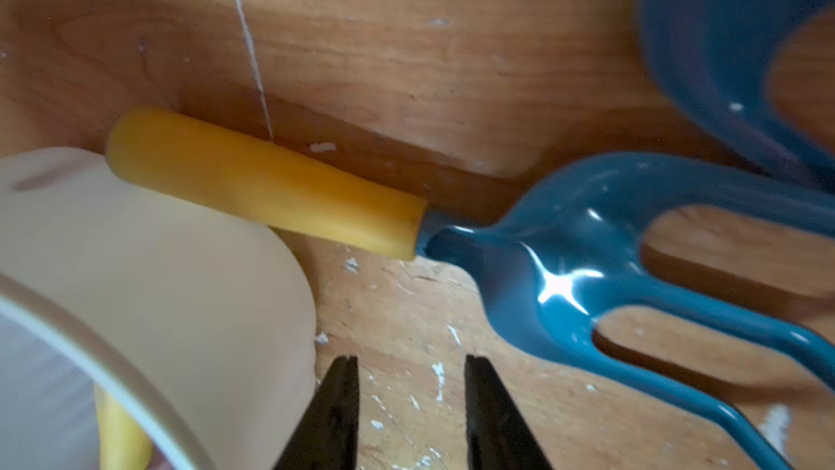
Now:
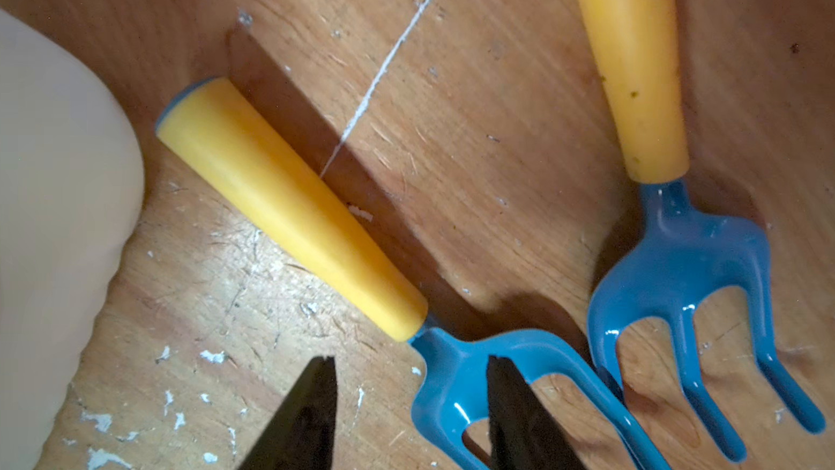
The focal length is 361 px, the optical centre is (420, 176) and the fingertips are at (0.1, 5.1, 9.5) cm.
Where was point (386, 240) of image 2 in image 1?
[360, 159]
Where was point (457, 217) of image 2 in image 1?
[407, 82]
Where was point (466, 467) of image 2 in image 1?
[635, 384]
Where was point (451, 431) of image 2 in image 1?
[573, 338]
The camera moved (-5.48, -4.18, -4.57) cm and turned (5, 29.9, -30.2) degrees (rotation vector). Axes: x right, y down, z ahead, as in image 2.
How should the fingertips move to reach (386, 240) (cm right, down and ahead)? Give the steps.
In image 1: (360, 159)
Lens distortion: small
With the camera's turn undone = (360, 159) rotated by (-5, -29.9, 30.2) degrees = (151, 97)
Shift in x = 151 − 386 = -235 px
Pixels from centre = 151 − 420 = -269 px
Depth = (focal length × move right − pixels from centre × move ahead) ÷ shift = (361 × (-5.48) − (-269) × (-4.57)) ÷ (-235) = (-1978.28 − 1229.33) ÷ (-235) = -3207.61 ÷ (-235) = 13.6 cm
Right of the camera = (x − centre x) × depth ÷ focal length = (386 − 420) × 13.6 ÷ 361 = -1.3 cm
Down from the camera = (y − centre y) × depth ÷ focal length = (240 − 176) × 13.6 ÷ 361 = 2.4 cm
Offset = (right, down, depth) − fingertips = (-1.3, 2.4, 13.6) − (0.1, 5.1, 9.5) = (-1.4, -2.7, 4.1) cm
If I closed now, would that point be between the fingertips? no
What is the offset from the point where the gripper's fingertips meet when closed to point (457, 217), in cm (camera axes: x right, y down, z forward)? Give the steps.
In image 1: (407, 82)
Lens distortion: small
With the camera's turn undone = (407, 82) rotated by (-5, -29.9, 30.2) degrees = (259, 58)
Shift in x = 259 − 457 = -198 px
Pixels from centre = 259 − 420 = -161 px
Depth = (focal length × move right − pixels from centre × move ahead) ÷ shift = (361 × (-5.48) − (-161) × (-4.57)) ÷ (-198) = (-1978.28 − 735.77) ÷ (-198) = -2714.05 ÷ (-198) = 13.7 cm
Right of the camera = (x − centre x) × depth ÷ focal length = (457 − 420) × 13.7 ÷ 361 = 1.4 cm
Down from the camera = (y − centre y) × depth ÷ focal length = (217 − 176) × 13.7 ÷ 361 = 1.6 cm
Offset = (right, down, depth) − fingertips = (1.4, 1.6, 13.7) − (0.1, 5.1, 9.5) = (1.3, -3.5, 4.2) cm
If I closed now, would that point be between the fingertips? no
